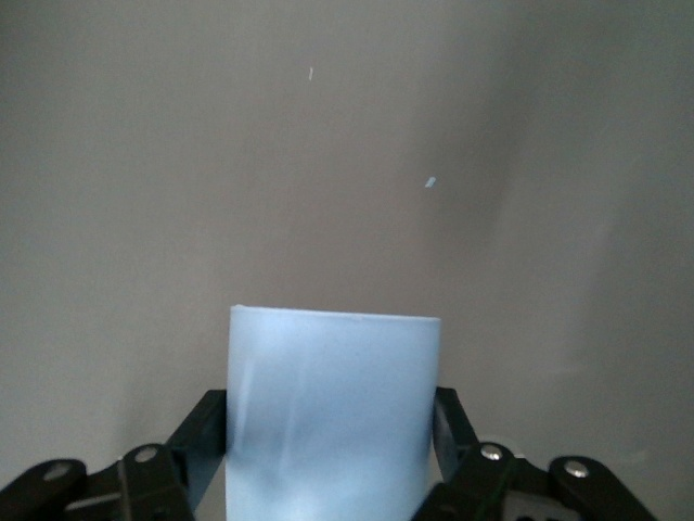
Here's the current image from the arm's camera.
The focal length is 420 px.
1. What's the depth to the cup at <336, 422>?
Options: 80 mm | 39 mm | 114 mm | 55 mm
114 mm
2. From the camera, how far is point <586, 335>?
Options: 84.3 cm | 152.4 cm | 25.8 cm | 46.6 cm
46.6 cm
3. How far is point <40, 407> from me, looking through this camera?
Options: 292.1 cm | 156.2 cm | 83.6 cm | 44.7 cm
44.7 cm
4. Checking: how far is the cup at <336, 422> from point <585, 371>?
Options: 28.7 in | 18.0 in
18.0 in
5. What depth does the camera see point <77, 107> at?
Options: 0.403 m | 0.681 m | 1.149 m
0.403 m
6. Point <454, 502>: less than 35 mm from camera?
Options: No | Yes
No
